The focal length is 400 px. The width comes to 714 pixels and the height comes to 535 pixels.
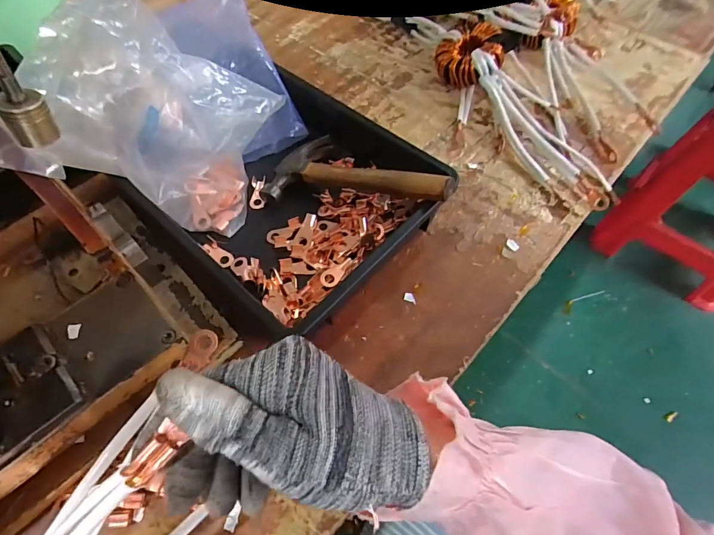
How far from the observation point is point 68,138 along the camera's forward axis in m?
0.393

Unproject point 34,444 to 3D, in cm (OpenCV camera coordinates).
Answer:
(-21.9, 12.0, 27.1)

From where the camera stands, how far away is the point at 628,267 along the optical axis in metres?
1.233

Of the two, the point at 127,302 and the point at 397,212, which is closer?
the point at 127,302

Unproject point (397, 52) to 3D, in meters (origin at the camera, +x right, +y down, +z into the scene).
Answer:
(0.064, -0.338, 0.628)

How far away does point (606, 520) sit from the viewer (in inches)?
8.47

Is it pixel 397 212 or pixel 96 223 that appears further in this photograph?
pixel 397 212

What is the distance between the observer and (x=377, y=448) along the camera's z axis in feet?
0.571

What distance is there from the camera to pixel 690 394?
37.74 inches

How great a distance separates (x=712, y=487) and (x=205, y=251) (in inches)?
47.47

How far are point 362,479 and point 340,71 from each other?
581 mm

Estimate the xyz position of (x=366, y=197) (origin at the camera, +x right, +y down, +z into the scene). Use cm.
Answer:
(1.1, -8.1, 46.8)

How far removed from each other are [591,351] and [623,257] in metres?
0.402

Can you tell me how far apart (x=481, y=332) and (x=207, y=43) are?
1.529ft

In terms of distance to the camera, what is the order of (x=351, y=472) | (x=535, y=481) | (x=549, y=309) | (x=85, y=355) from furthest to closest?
(x=549, y=309) > (x=85, y=355) > (x=535, y=481) > (x=351, y=472)

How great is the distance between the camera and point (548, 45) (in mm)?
586

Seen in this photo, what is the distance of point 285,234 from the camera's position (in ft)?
1.480

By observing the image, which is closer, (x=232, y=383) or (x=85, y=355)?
(x=232, y=383)

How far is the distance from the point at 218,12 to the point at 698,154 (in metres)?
1.208

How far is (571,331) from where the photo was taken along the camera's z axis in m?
1.093

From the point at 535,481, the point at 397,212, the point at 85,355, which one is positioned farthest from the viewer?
the point at 397,212

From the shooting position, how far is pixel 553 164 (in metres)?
0.500

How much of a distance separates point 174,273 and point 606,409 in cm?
107.1
